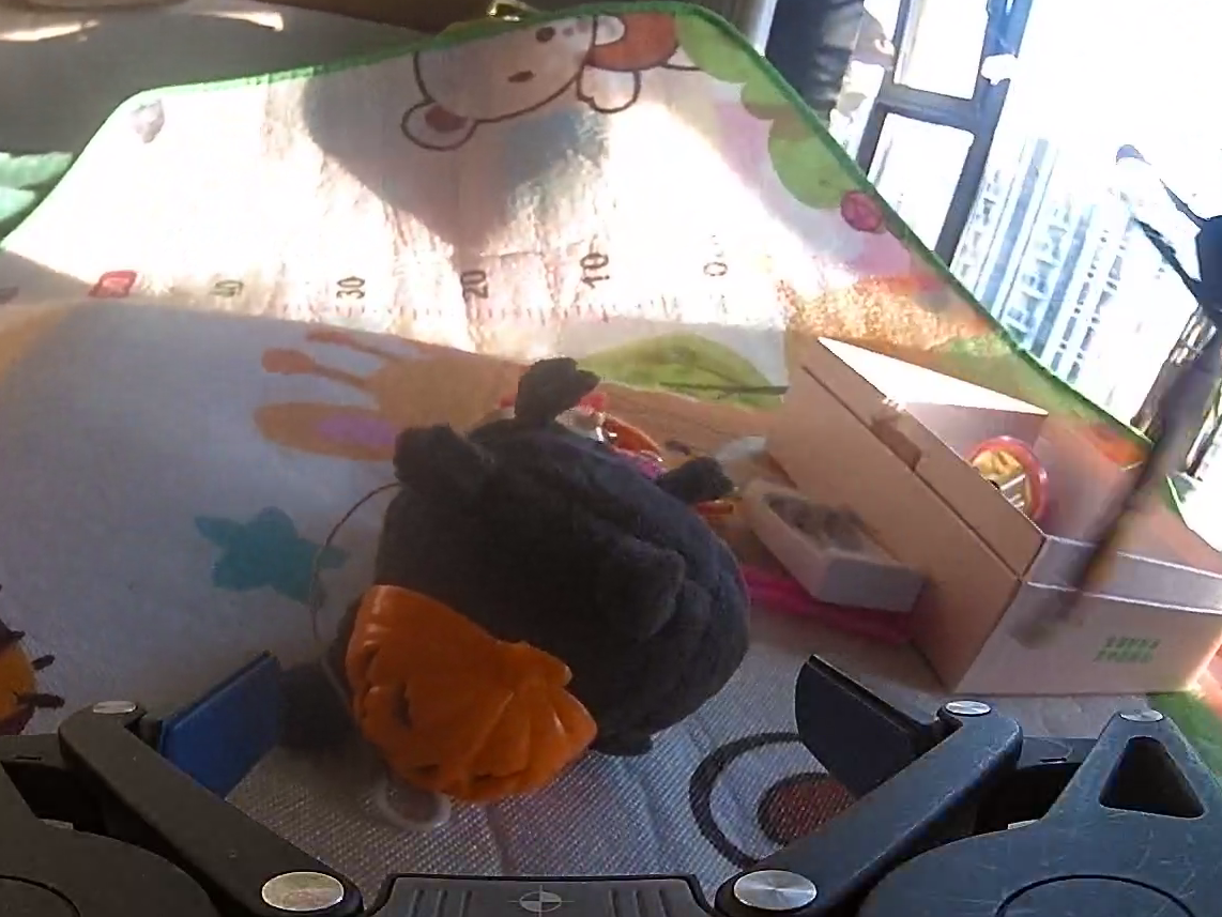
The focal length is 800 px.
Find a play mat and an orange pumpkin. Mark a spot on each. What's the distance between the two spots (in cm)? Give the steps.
Play mat: at (106, 488), depth: about 22.0 cm
Orange pumpkin: at (459, 711), depth: about 15.4 cm
Offset in the image plane: about 12.4 cm
Depth offset = 22.0 - 15.4 = 6.6 cm
Distance = sqrt(offset in the image plane^2 + depth offset^2) = sqrt(12.4^2 + 6.6^2) = 14.0 cm
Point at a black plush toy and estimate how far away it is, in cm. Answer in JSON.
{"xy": [566, 539], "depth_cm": 15.7}
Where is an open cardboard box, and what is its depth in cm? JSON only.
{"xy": [1016, 531], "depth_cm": 24.0}
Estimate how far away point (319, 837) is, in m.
0.146
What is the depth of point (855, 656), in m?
0.265
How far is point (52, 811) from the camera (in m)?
0.078
